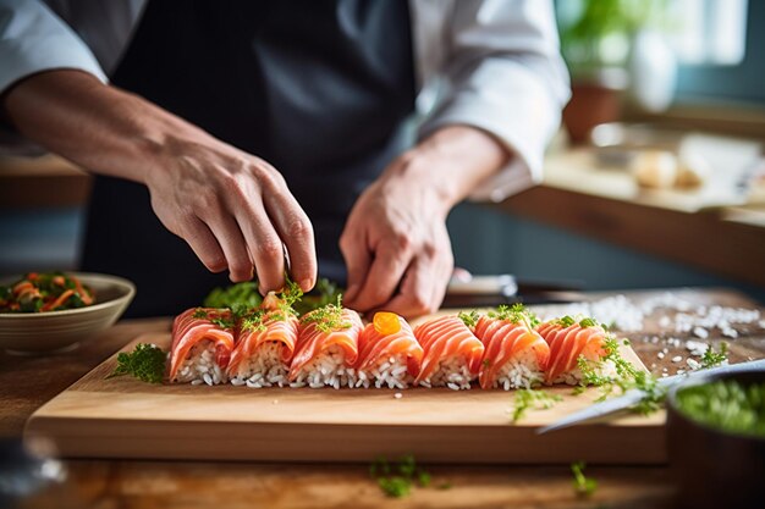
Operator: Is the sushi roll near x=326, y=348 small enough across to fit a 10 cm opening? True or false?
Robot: true
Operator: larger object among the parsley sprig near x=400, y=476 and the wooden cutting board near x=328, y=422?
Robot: wooden cutting board
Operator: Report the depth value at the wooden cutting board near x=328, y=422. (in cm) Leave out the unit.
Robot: 77.1
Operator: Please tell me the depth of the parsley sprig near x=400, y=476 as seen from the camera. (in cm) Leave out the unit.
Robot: 75.2
